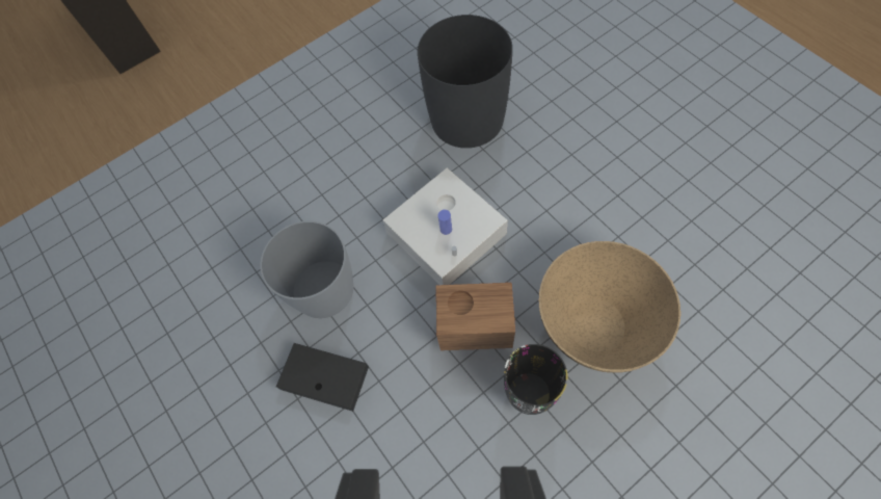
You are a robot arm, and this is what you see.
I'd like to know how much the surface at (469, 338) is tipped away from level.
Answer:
~89 degrees
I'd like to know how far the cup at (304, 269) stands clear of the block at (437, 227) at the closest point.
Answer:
~4.8 cm
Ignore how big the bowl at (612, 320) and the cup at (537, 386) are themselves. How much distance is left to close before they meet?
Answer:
~0.8 cm
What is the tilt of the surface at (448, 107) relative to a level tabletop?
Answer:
~88 degrees
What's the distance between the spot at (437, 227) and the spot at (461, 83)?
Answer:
~18.6 cm
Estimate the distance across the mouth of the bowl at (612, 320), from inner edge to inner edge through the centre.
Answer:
~10.6 cm
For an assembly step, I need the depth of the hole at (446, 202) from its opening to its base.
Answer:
~0.5 cm
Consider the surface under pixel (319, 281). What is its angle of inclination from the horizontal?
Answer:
~0 degrees
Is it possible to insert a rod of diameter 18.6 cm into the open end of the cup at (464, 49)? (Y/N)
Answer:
N
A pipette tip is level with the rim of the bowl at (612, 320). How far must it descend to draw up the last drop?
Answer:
~5.5 cm
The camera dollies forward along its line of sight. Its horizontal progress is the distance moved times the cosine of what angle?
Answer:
~64 degrees
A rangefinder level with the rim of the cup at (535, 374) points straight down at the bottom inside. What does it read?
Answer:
~6.6 cm
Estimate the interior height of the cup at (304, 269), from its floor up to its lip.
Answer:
~6.5 cm
